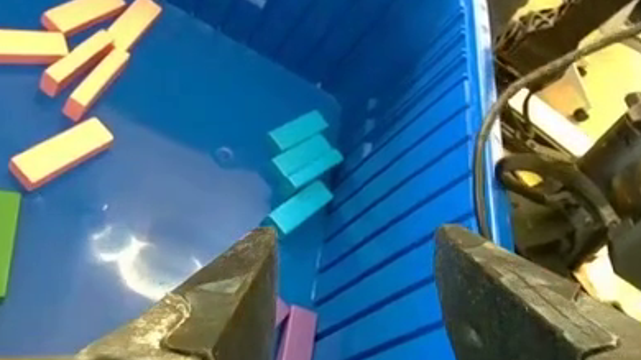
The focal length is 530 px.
> At what distance from the camera does the spot at pixel x=526, y=255 appear?
13.7 in.
> Compared with the spot at pixel x=179, y=276, is the spot at pixel x=321, y=222 closer to the camera? Reply YES or NO.
NO.
> Which of the spot at pixel x=395, y=181 or the spot at pixel x=636, y=334 is the shorter distance from the camera?
The spot at pixel x=636, y=334.
> Estimate the camera's range to the spot at pixel x=309, y=327.
13.4 in.
> From the viewpoint of this shot, is the spot at pixel x=183, y=94 under 20 in away? Reply YES or NO.
YES.
> Could you work out the distance between the spot at pixel x=183, y=94 and the spot at pixel x=526, y=255?
10.3 in.
